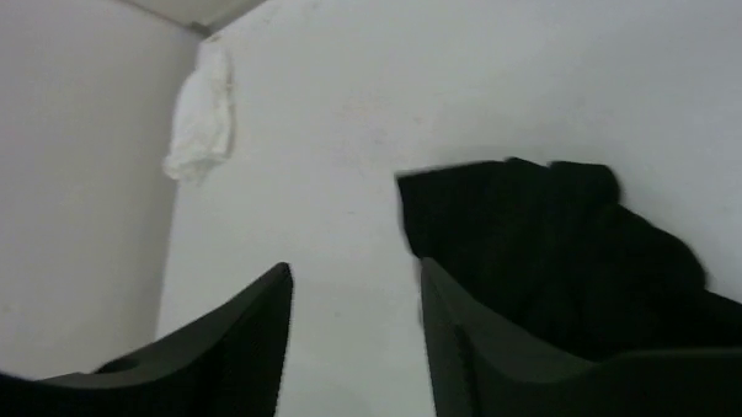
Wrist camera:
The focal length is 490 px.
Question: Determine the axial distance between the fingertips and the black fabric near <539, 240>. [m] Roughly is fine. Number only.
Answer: 0.09

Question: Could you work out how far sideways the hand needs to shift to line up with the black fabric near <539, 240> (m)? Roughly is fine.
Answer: right 0.10

